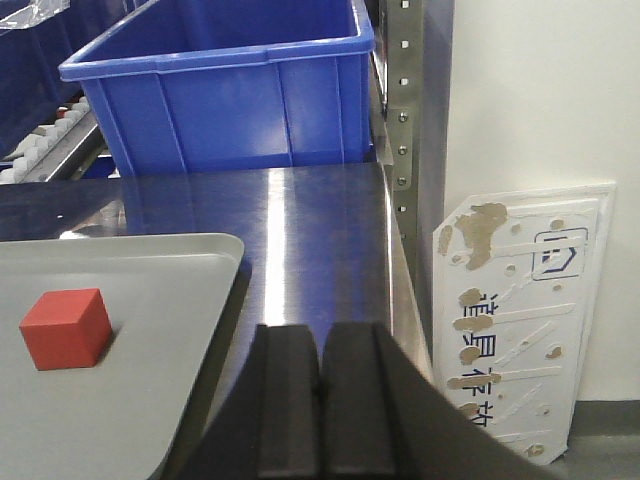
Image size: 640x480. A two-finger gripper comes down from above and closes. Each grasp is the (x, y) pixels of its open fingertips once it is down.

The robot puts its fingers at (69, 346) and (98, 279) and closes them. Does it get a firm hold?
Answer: No

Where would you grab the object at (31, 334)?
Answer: [[24, 350], [126, 335]]

